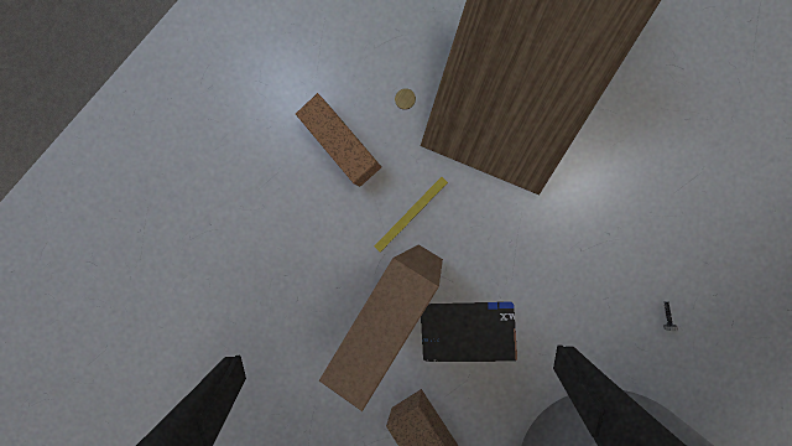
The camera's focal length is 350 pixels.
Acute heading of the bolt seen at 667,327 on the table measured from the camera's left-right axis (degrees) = 82
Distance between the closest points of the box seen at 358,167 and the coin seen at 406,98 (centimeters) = 4.9
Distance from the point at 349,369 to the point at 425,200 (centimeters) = 18.9
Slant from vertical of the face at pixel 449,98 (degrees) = 53
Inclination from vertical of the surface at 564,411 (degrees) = 1
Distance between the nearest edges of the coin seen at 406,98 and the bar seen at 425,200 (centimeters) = 7.3
